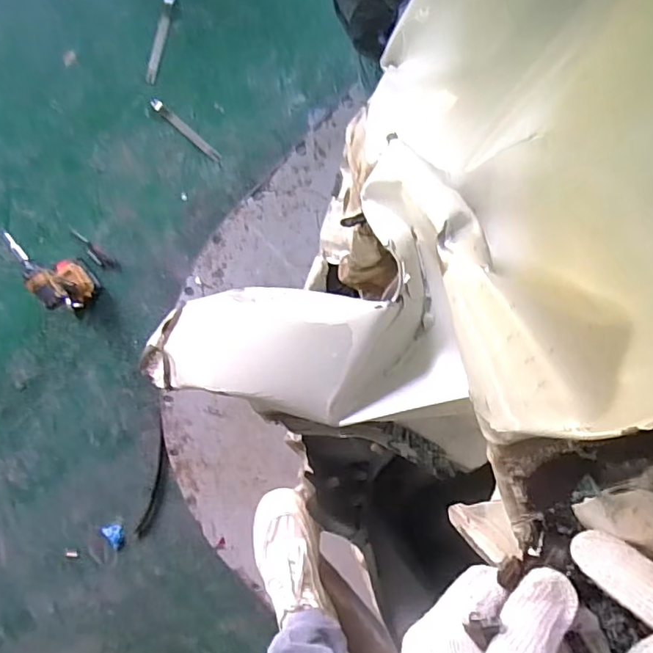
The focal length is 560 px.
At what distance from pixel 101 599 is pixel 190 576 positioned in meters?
0.295

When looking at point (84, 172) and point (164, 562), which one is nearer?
point (84, 172)

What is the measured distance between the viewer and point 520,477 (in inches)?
11.10

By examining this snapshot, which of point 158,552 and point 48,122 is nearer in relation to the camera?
point 48,122

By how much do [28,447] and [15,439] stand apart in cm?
4.3

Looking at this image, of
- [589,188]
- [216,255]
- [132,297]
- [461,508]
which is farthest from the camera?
[132,297]

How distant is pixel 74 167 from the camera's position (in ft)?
4.870

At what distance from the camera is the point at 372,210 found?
36.1cm

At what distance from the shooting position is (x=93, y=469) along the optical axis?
1621 mm

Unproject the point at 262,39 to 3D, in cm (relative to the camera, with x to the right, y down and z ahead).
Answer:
(-16.1, -72.1, 140.7)

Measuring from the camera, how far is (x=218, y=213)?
59.37 inches

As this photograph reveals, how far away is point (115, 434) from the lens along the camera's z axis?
1.614 m

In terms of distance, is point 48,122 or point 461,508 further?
point 48,122

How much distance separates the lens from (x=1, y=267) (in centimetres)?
153.4

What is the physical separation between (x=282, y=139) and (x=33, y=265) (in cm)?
68.5

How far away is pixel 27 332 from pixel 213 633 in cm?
105.1

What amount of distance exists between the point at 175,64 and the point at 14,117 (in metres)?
0.446

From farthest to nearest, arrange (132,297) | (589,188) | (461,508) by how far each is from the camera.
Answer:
1. (132,297)
2. (461,508)
3. (589,188)

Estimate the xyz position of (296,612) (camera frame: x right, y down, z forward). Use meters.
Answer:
(-0.043, 0.414, 0.805)

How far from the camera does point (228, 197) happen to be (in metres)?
1.496

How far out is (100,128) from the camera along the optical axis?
1456 millimetres

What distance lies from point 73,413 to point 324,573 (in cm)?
98.5

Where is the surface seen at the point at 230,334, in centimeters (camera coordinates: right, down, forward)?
(-6.0, 0.5, 35.0)
